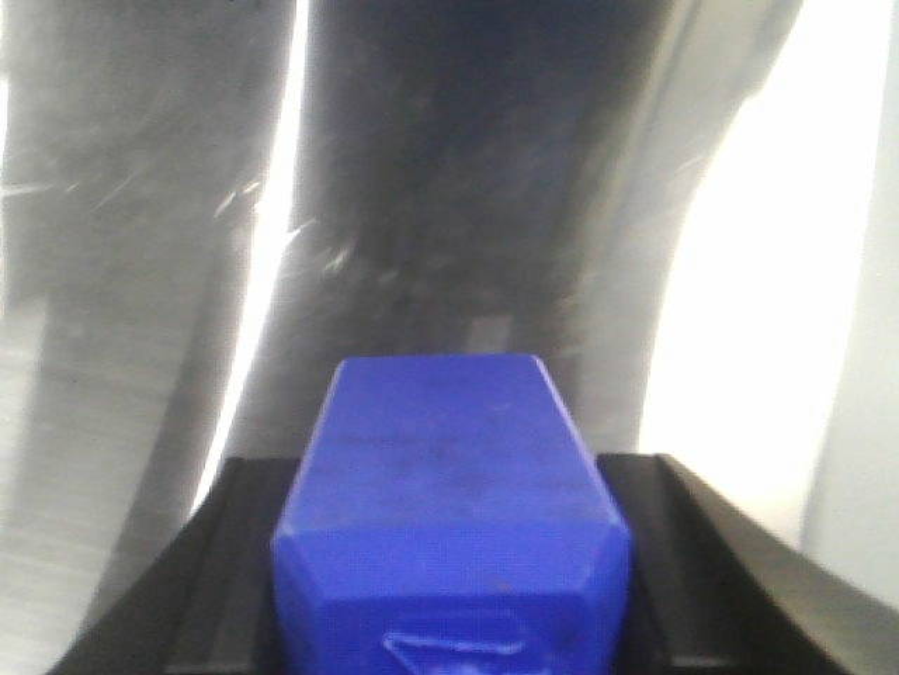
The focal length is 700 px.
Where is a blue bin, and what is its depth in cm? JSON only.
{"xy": [454, 540], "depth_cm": 7.5}
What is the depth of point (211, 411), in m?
0.242
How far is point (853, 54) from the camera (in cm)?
27.6
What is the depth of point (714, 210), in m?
0.262
